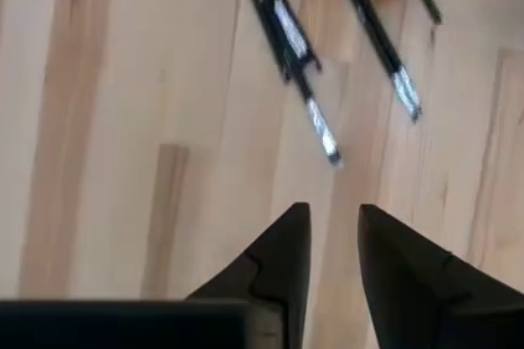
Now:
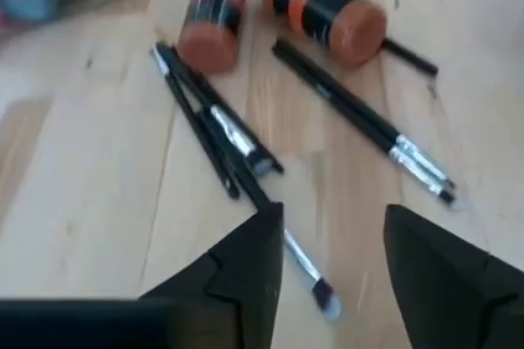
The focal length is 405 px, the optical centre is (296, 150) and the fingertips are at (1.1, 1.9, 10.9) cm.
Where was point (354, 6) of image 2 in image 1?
out of view
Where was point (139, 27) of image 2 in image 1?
out of view
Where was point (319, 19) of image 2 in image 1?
out of view
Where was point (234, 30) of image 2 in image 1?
out of view
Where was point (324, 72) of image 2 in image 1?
out of view
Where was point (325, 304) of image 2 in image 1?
[335, 163]
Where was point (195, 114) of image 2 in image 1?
[260, 0]
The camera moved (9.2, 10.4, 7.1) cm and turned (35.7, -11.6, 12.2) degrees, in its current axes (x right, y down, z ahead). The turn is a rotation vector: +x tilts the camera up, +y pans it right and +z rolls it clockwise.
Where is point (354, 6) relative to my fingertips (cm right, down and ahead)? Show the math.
Match in image 1: out of view, so can't triangulate
Estimated depth ≈ 21.0 cm
Right of the camera = (x - centre x) · depth / focal length = (354 - 296) · 21.0 / 405 = 3.0 cm
Down from the camera = (y - centre y) · depth / focal length = (6 - 150) · 21.0 / 405 = -7.5 cm
Offset = (right, down, depth) - fingertips = (3.0, -7.5, 21.0) - (1.1, 1.9, 10.9) = (1.9, -9.4, 10.1) cm
Between the fingers? no
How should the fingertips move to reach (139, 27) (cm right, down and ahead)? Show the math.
Match in image 1: out of view, so can't triangulate
Estimated depth ≈ 29.6 cm
Right of the camera = (x - centre x) · depth / focal length = (139 - 296) · 29.6 / 405 = -11.5 cm
Down from the camera = (y - centre y) · depth / focal length = (27 - 150) · 29.6 / 405 = -9.0 cm
Offset = (right, down, depth) - fingertips = (-11.5, -9.0, 29.6) - (1.1, 1.9, 10.9) = (-12.6, -10.9, 18.7) cm
Between the fingers? no
